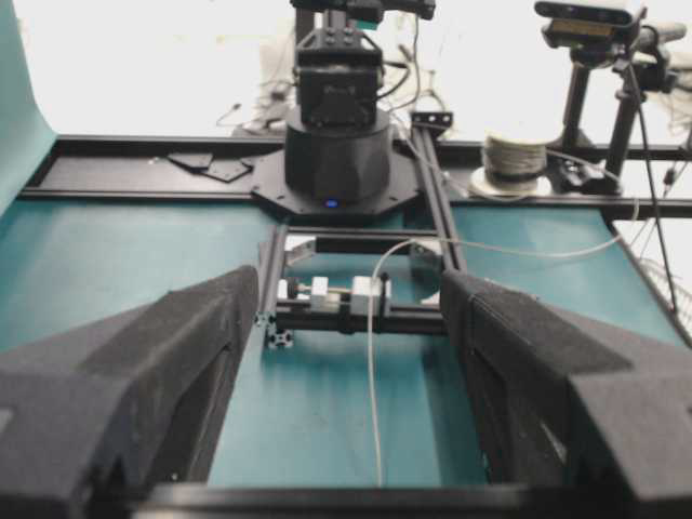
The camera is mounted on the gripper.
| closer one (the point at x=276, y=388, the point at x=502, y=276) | point at x=276, y=388 |
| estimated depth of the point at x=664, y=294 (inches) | 25.5 |
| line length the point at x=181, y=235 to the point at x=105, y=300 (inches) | 5.0 |
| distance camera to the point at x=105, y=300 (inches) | 24.9 |
